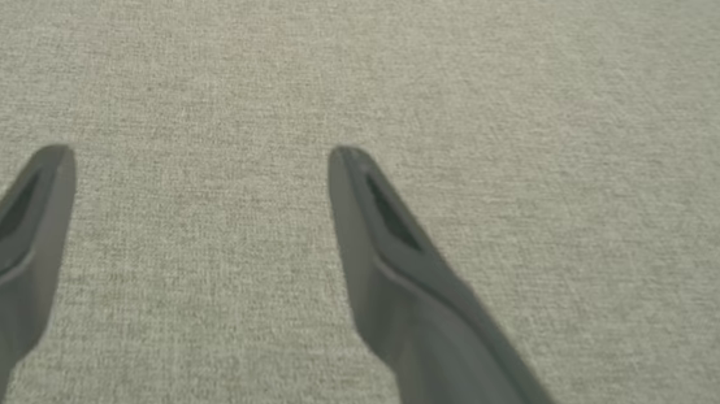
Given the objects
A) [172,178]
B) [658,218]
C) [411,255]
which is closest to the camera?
[411,255]

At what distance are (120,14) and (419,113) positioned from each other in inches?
5.13

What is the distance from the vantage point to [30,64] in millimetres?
217

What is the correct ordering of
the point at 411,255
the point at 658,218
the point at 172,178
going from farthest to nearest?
the point at 658,218, the point at 172,178, the point at 411,255

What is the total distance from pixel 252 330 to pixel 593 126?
0.538 feet

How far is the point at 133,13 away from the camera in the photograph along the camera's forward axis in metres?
0.256

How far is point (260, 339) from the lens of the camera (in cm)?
17.3

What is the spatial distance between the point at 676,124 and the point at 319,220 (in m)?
0.161

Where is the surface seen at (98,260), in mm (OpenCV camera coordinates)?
(-73, 17, 172)

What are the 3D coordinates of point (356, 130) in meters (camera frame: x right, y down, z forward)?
(-0.001, -0.027, 0.235)

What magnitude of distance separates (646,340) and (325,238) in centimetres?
9.2

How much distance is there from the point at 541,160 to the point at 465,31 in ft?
0.274

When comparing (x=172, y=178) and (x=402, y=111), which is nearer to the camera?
(x=172, y=178)

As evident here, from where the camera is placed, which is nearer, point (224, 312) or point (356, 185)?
point (356, 185)

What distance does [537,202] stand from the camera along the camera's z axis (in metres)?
0.233

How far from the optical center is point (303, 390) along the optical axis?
16.8 centimetres

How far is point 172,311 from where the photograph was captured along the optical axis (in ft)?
0.557

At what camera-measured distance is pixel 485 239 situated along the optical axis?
0.707ft

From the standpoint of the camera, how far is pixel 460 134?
0.814 ft

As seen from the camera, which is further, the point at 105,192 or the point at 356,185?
the point at 105,192

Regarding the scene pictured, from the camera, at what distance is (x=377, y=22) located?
0.291 metres

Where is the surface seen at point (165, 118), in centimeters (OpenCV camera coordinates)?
(-6.7, -3.0, 21.6)

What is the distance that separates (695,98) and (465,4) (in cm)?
10.2
